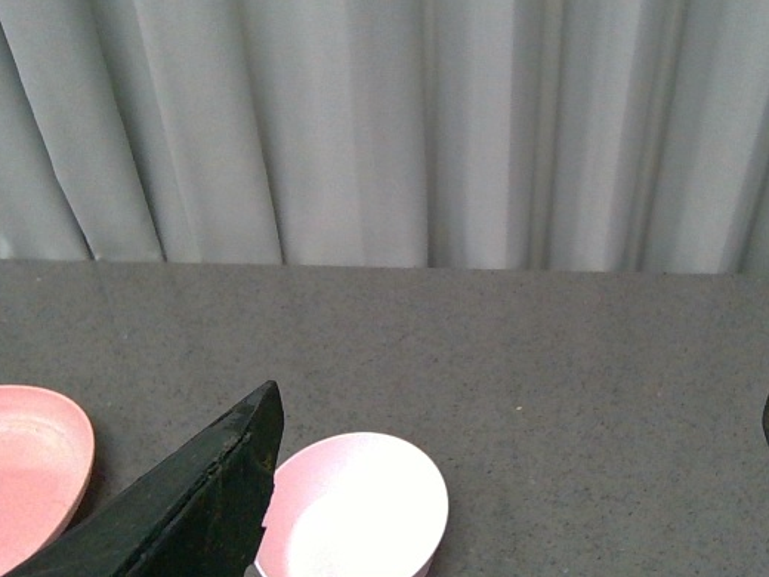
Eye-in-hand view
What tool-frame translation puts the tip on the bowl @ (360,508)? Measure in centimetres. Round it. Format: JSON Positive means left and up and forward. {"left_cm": 8, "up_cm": -29, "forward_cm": 20}
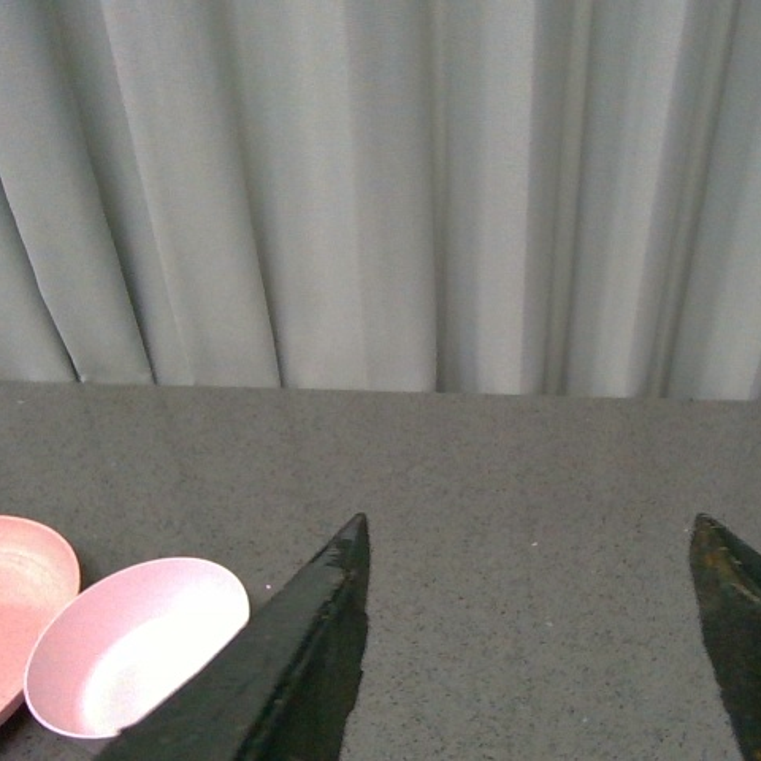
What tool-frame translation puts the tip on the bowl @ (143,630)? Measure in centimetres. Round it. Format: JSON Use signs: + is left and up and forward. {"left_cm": 22, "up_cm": -28, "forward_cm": 20}
